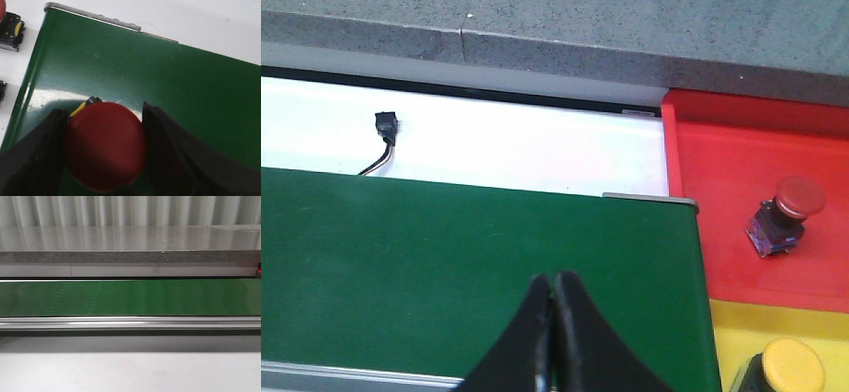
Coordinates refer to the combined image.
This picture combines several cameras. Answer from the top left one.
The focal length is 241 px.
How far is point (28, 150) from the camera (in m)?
0.080
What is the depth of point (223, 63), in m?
0.198
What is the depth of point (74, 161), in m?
0.110
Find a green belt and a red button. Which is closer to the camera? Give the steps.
Green belt: pixel (182, 90), depth ≈ 19.2 cm
Red button: pixel (104, 145), depth ≈ 10.8 cm
Comparison: 10.8 < 19.2
Closer to the camera: red button
